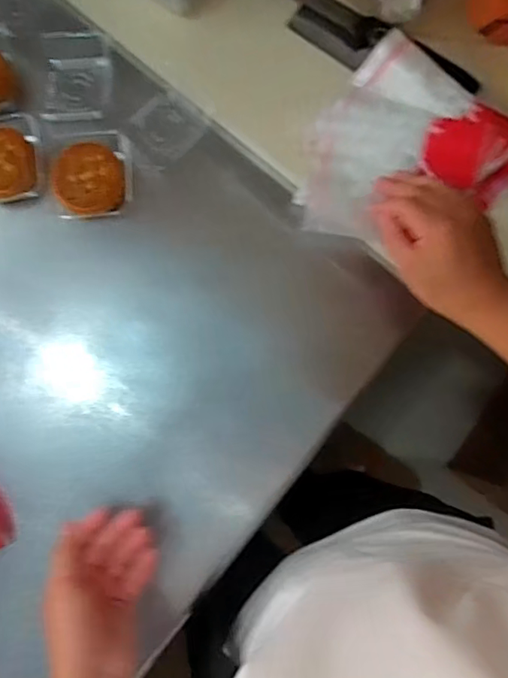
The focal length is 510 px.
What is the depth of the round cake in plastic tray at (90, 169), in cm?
50.0
